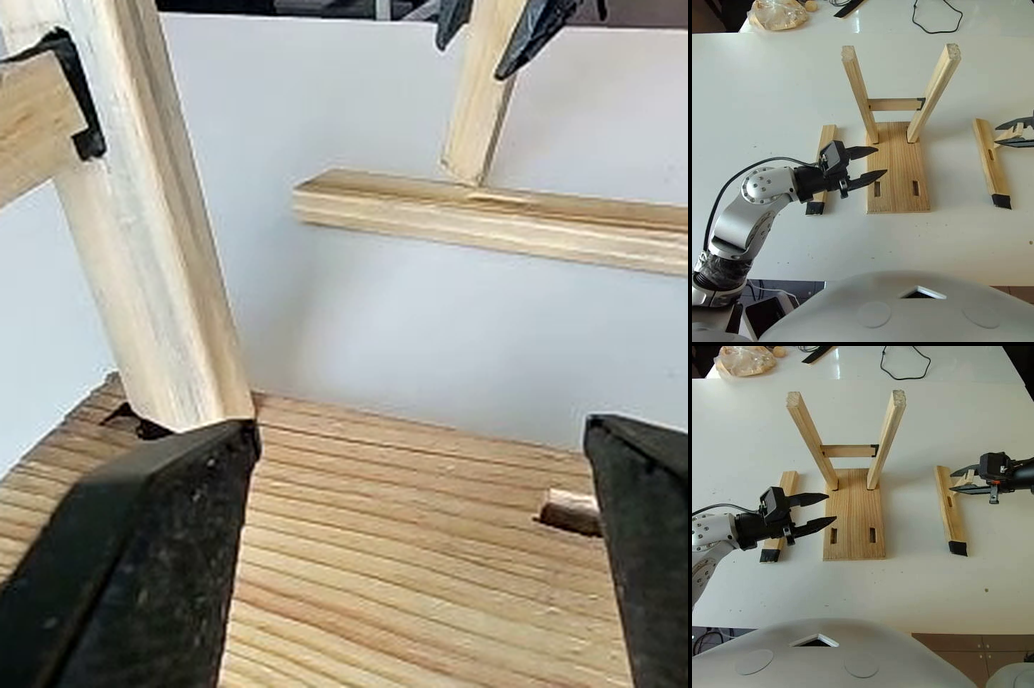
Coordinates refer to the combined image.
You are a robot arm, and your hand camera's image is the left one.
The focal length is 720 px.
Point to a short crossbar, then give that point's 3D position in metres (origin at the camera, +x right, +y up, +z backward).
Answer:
(493, 48), at (0.063, 0.123, -0.306)

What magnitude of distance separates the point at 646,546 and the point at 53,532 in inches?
2.39

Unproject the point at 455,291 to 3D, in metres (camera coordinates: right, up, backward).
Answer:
(0.052, 0.024, -0.329)

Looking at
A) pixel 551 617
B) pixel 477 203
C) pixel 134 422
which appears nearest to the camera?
pixel 551 617

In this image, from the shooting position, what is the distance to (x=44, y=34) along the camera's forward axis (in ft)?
0.60

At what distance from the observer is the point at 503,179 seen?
0.41m

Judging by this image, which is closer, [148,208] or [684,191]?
[148,208]

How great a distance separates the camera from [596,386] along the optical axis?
0.27m

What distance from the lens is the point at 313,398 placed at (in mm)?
286

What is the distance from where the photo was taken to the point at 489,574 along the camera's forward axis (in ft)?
0.64

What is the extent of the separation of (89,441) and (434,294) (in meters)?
0.16

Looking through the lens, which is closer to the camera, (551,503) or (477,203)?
(551,503)

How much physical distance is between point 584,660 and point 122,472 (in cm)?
14.1

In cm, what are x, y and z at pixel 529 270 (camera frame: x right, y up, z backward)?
(8.8, 3.5, -33.6)

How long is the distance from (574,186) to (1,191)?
30.3 centimetres

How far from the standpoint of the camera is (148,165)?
19.2 cm

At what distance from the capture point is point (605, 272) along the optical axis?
12.87 inches

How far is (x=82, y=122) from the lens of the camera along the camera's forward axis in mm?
185
